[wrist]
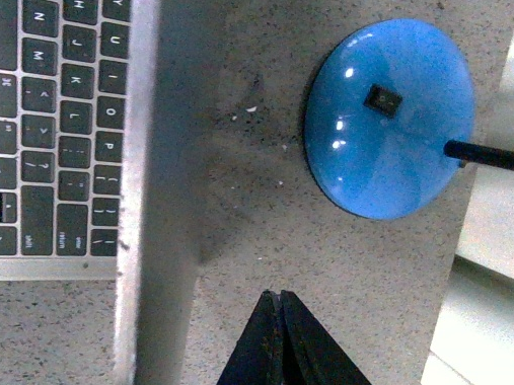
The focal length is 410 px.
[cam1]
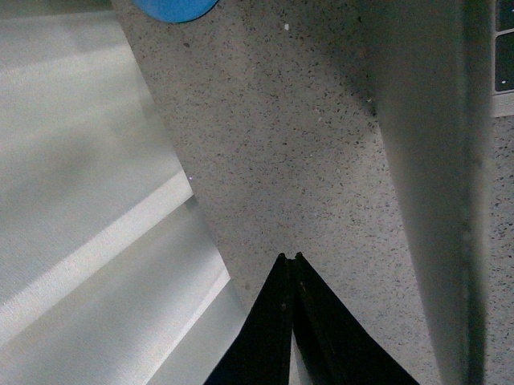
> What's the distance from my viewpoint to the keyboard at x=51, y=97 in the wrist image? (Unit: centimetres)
Around 20.9 cm.
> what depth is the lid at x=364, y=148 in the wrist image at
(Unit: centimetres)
Around 27.3 cm.
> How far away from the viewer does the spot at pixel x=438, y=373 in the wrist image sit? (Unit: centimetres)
Around 36.3 cm.
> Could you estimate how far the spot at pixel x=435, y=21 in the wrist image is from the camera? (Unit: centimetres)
Around 30.0 cm.
